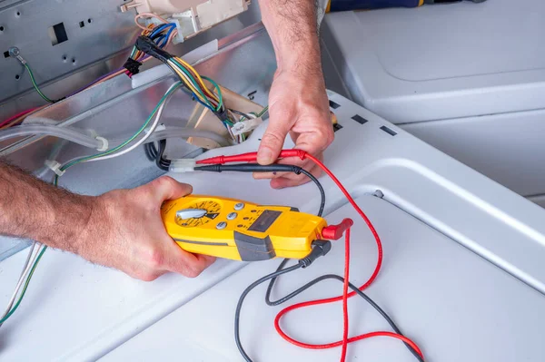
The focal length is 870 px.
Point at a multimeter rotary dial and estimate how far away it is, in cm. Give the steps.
Position in the image: (198, 213)
Endpoints: (176, 220), (221, 206)
Apparent size = √((221 − 176)² + (220 − 206)²) = 47 px
True size ≈ 4.8 cm
Depth = focal length × true size ÷ apparent size = 870 × 4.8 ÷ 47 = 88.9 cm
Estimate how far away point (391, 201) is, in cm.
98.1
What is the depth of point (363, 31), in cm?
126.5
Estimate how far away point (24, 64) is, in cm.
100.2
